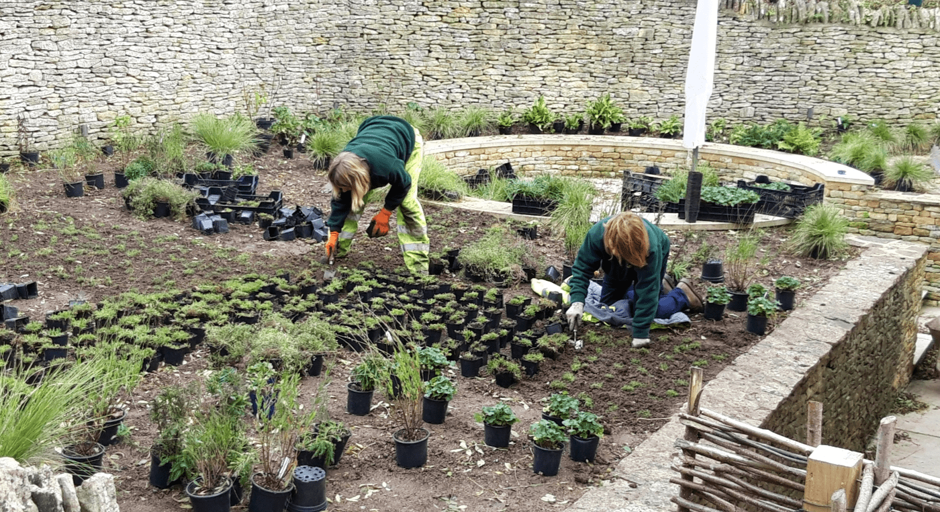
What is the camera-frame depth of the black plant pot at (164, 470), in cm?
382.6
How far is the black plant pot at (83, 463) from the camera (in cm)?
381.2
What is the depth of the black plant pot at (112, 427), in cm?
412.5
